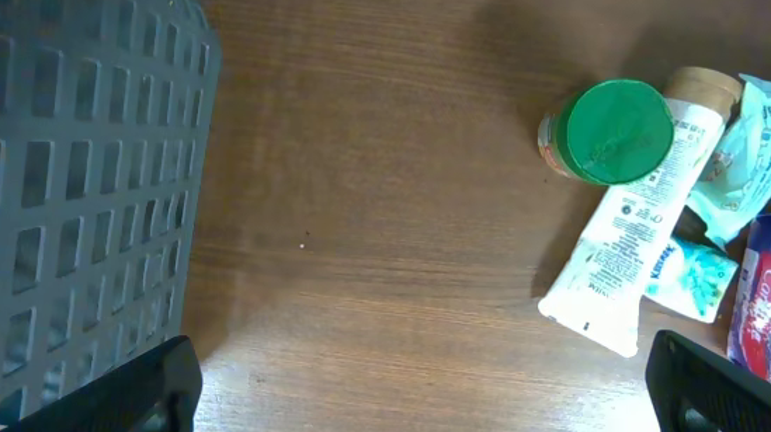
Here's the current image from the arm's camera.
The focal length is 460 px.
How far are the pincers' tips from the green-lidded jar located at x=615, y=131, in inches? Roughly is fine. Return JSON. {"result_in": 9}
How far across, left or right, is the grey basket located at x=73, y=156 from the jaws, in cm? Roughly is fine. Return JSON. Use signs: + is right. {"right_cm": -16}
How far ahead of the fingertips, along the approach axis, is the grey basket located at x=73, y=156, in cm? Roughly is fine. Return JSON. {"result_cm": 12}
